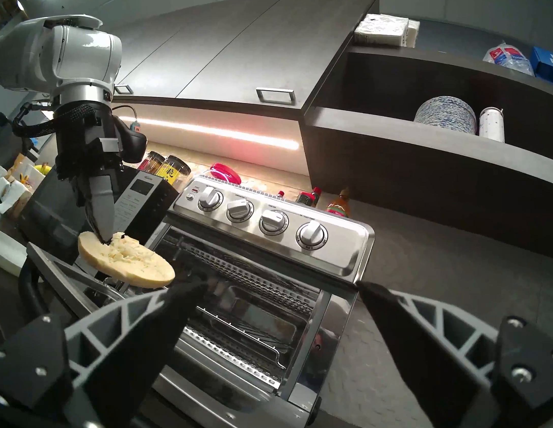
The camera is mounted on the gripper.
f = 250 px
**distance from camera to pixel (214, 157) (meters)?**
1.075 m

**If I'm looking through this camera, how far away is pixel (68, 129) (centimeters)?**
24.2 cm

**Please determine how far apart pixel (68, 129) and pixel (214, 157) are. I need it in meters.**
0.848 m

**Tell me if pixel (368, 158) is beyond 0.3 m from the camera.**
yes

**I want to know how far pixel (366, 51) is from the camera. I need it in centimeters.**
75.9 cm

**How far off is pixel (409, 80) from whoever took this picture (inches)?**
29.9 in

